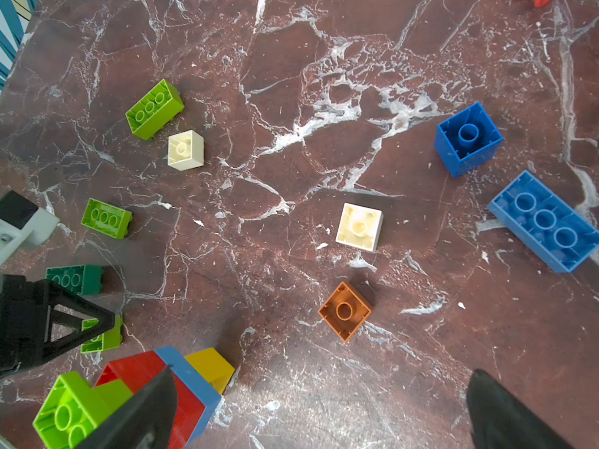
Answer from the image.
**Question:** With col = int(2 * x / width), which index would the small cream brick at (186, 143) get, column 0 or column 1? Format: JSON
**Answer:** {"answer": "column 0"}

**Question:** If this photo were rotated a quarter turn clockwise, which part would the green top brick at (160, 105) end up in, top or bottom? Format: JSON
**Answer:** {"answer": "top"}

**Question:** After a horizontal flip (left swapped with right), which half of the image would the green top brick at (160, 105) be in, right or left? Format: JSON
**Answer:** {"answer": "right"}

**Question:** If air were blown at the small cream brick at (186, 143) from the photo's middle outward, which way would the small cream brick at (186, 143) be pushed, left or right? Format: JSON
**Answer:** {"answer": "left"}

